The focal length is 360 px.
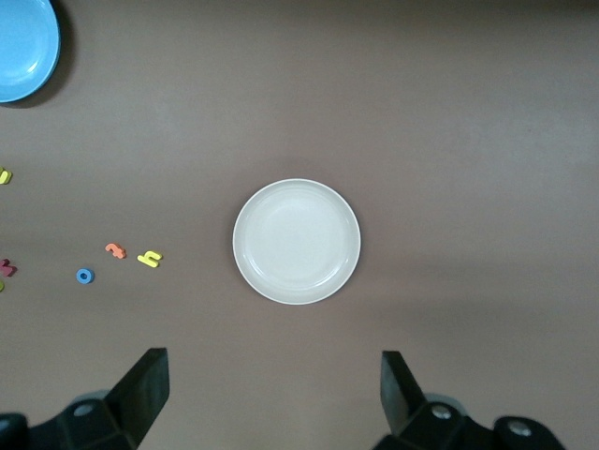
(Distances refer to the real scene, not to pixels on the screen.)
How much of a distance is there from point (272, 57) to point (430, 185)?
1.036ft

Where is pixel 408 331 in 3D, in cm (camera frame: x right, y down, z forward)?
(17.8, 17.5, 60.2)

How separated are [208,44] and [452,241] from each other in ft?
1.616

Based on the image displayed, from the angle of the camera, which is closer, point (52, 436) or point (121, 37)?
point (52, 436)

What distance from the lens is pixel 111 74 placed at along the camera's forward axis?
561 mm

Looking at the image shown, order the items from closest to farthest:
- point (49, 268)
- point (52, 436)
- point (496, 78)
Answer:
point (52, 436) < point (496, 78) < point (49, 268)

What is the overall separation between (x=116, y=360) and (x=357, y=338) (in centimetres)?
41.5

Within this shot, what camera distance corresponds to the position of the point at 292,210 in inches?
22.65

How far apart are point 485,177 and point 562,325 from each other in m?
0.282

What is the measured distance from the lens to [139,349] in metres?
0.616

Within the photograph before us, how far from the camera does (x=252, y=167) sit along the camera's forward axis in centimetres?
57.4

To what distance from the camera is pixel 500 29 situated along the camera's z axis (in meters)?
0.543

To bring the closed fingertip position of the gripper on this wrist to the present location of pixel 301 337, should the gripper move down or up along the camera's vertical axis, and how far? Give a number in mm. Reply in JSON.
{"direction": "down", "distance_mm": 126}

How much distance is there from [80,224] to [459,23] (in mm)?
676

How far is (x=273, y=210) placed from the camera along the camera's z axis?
575mm

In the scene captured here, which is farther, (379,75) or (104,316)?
(104,316)

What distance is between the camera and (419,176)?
22.51 inches

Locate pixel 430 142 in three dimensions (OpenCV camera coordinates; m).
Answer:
(0.202, -0.132, 0.565)

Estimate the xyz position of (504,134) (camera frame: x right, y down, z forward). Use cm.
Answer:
(31.7, -14.3, 56.1)

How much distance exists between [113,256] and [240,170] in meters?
0.255

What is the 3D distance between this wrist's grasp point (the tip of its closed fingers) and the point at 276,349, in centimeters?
47.2

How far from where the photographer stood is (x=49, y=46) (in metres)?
0.547

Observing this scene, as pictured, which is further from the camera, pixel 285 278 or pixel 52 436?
pixel 285 278

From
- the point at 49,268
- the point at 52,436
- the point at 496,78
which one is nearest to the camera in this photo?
the point at 52,436

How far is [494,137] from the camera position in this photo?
56.2cm

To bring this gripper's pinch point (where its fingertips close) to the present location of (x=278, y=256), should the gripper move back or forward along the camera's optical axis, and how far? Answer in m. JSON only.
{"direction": "forward", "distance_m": 0.423}

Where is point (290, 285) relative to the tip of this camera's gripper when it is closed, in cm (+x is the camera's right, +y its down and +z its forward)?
(-0.8, 3.6, 42.7)
